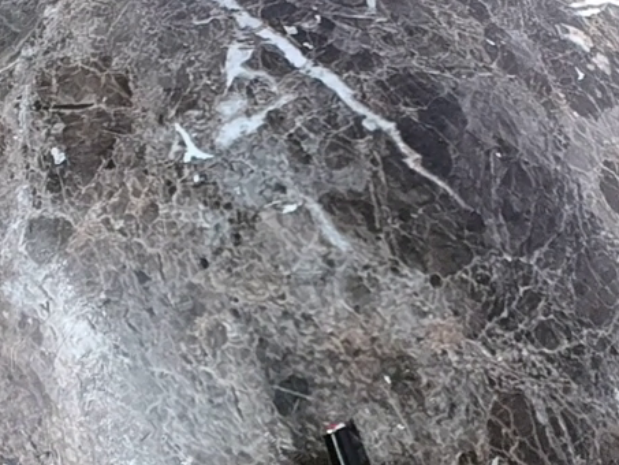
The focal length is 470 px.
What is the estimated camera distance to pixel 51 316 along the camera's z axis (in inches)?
4.48

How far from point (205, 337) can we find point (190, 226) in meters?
0.031

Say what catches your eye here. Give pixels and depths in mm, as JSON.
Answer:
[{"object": "table", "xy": [457, 194], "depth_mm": 125}, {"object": "black earbud", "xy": [347, 461], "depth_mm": 96}]

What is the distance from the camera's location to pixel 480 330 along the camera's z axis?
11.0 cm

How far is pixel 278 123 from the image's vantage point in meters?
0.137

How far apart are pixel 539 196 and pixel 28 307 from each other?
0.491ft

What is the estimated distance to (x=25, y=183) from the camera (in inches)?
5.19

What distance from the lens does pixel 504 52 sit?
14.9 cm

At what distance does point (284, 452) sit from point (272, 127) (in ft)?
0.291

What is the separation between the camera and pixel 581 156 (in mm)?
130

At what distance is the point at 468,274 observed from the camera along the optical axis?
0.116 m

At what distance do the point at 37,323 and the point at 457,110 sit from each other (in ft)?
0.454

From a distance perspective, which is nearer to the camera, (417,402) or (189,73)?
(417,402)

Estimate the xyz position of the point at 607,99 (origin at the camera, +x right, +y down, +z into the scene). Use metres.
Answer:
(0.106, -0.049, 0.140)

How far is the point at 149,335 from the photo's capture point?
0.111m

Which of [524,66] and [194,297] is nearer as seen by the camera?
[194,297]

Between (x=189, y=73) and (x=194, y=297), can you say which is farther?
(x=189, y=73)

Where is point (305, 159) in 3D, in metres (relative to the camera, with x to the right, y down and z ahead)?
(-0.001, -0.021, 0.131)
